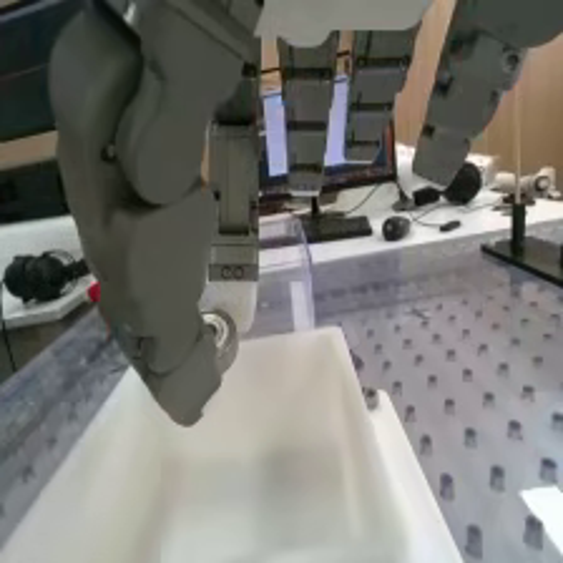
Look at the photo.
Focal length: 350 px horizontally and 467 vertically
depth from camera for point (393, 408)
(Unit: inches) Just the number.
8.3

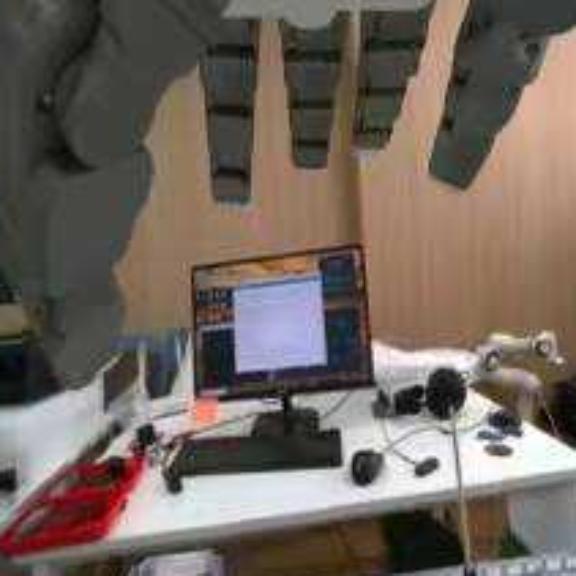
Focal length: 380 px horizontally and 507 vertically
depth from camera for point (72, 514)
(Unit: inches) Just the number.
31.2

